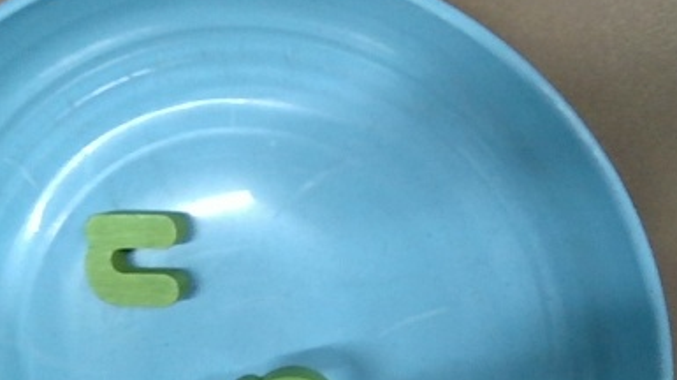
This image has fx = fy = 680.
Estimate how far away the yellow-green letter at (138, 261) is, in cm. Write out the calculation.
True size: about 2.4 cm
Opposite edges: (138, 211), (138, 306)
Size in pixels = 306 - 211 = 95 px
Depth = focal length * true size / size in pixels = 680 * 2.4 / 95 = 17.2 cm
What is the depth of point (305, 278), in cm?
17.3
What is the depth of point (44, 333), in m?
0.182
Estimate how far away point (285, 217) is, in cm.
17.1
